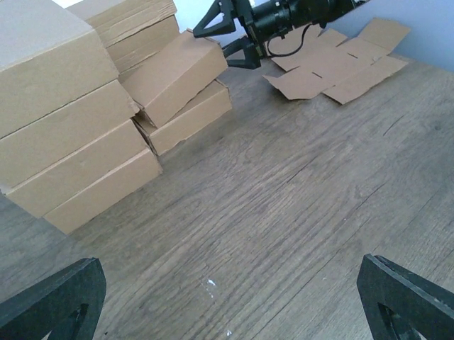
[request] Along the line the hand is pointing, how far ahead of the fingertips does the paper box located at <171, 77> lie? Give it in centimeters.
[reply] About 40.9 centimeters along the axis.
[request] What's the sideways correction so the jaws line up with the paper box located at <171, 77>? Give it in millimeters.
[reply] 98 millimeters to the left to line up with the paper box located at <171, 77>.
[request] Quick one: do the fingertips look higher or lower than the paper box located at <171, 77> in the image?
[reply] In the image, the fingertips appear lower than the paper box located at <171, 77>.
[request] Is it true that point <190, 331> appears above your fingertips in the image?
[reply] No.
